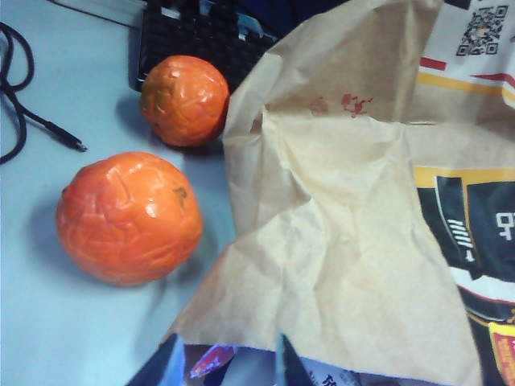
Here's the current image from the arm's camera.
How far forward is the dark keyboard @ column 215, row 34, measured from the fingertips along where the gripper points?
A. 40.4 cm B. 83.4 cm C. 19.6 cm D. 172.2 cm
A
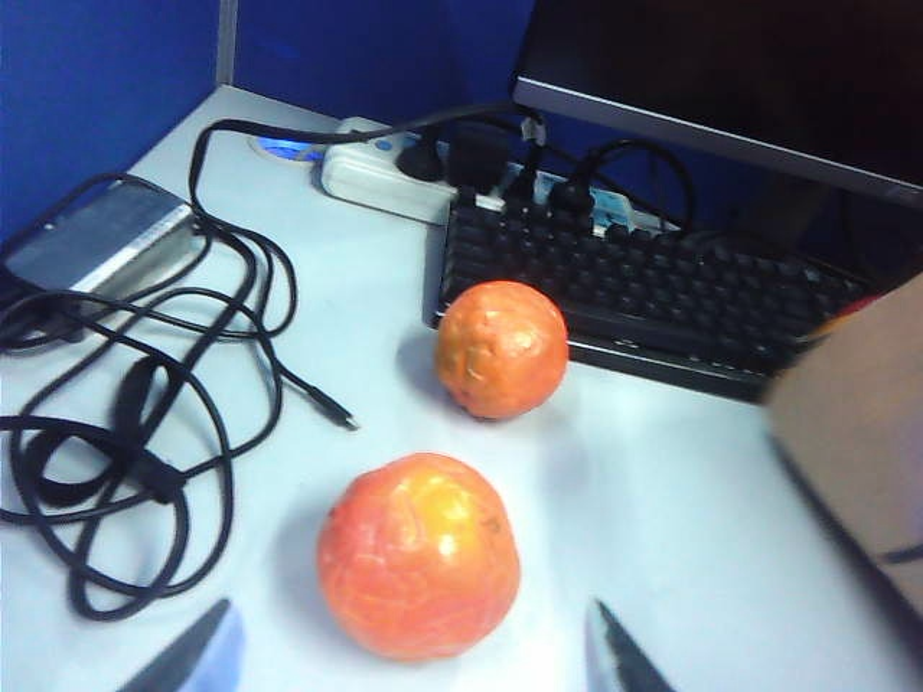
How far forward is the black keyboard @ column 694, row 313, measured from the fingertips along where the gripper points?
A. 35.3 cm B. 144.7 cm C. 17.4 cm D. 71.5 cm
A
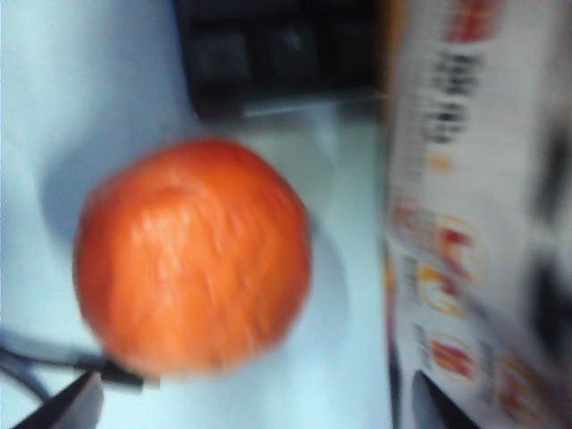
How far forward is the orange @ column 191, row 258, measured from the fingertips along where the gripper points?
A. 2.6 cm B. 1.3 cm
A
